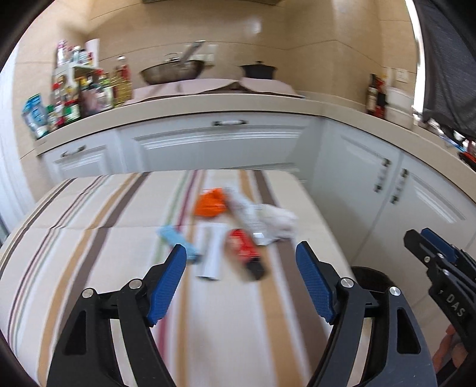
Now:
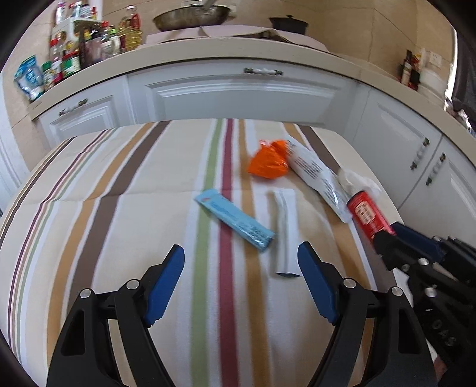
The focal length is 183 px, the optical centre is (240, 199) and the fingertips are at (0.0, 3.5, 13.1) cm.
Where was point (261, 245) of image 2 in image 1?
[191, 259]
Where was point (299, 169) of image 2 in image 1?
[233, 208]
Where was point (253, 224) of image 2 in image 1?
[190, 247]
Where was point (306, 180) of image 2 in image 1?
[237, 216]
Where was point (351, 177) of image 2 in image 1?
[269, 210]
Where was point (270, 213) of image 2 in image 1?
[203, 240]
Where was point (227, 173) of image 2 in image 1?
[183, 213]
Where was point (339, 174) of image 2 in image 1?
[263, 209]
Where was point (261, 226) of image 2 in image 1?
[195, 248]
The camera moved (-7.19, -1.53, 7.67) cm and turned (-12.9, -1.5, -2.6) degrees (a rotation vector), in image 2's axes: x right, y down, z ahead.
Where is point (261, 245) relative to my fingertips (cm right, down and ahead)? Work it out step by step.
Match in image 1: (191, 259)
Lens distortion: too large to triangulate
Estimated depth ~ 14.0 cm
Right of the camera = (x - centre x) * depth / focal length = (261 - 240) * 14.0 / 183 = 1.6 cm
Down from the camera = (y - centre y) * depth / focal length = (245 - 199) * 14.0 / 183 = 3.5 cm
From the fingertips = (right, down, depth) - fingertips = (1.6, 3.5, 14.0) - (0.0, 3.5, 13.1) = (1.6, 0.0, 0.9) cm
If I closed now, would that point be between the fingertips? maybe
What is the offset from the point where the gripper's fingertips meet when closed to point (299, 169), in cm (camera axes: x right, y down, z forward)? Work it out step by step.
Match in image 1: (233, 208)
Lens distortion: small
With the camera's turn undone = (233, 208) rotated by (12.9, 1.5, 2.6) degrees = (238, 166)
Parallax in x = 238 - 299 = -61 px
Pixels from centre = 238 - 240 = -2 px
Depth = (focal length * move right - pixels from centre * move ahead) / parallax = (183 * (-7.19) - (-2) * 7.67) / (-61) = (-1315.77 - (-15.34)) / (-61) = -1300.43 / (-61) = 21.3 cm
Right of the camera ~ 7.2 cm
Down from the camera ~ -3.7 cm
From the fingertips = (right, down, depth) - fingertips = (7.2, -3.7, 21.3) - (0.0, 3.5, 13.1) = (7.2, -7.2, 8.2) cm
If I closed now, would that point be between the fingertips? no
